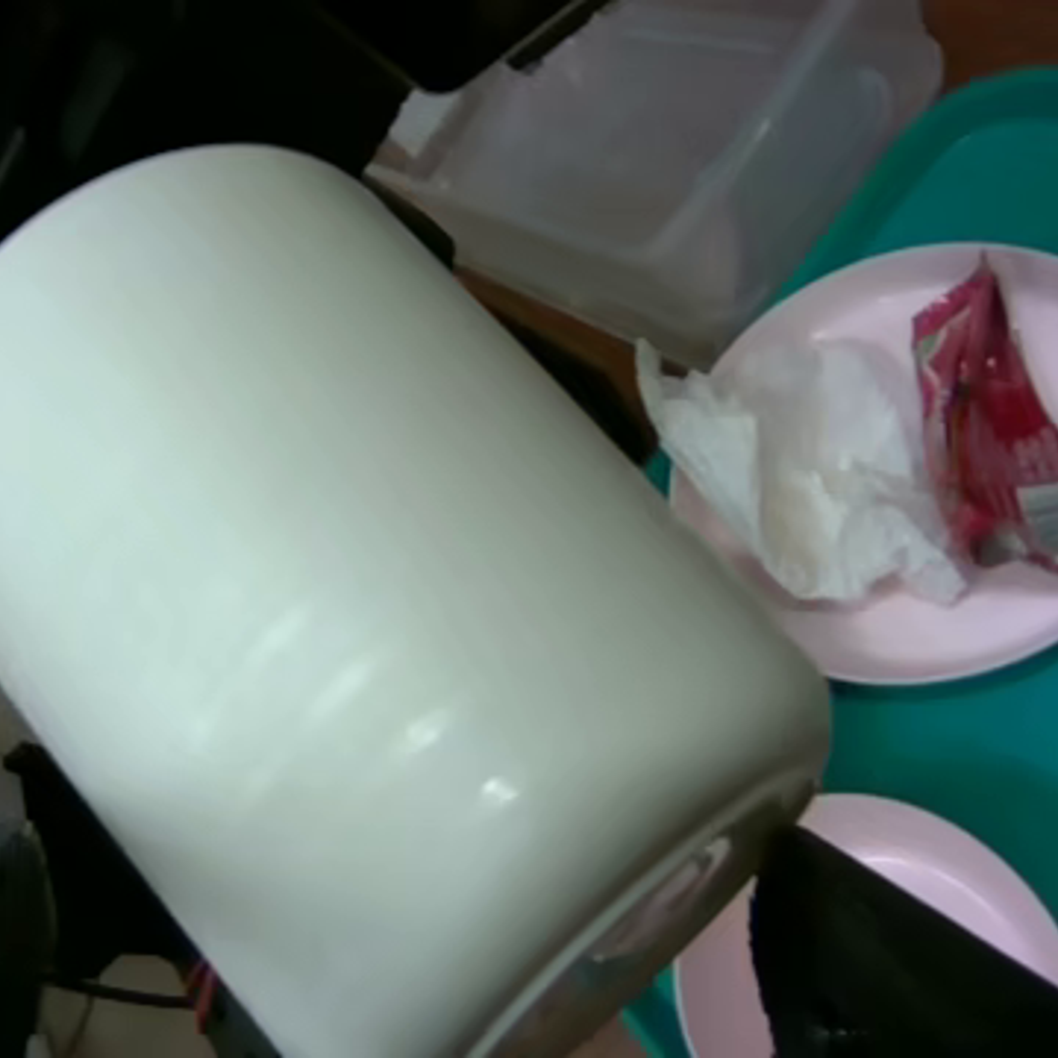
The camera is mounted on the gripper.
Should a rope on the white napkin @ (789, 427) be pulled rightwards to centre it in the frame?
no
Swinging the camera left or right would put the red wrapper closer to the centre of view. Which is it?
right
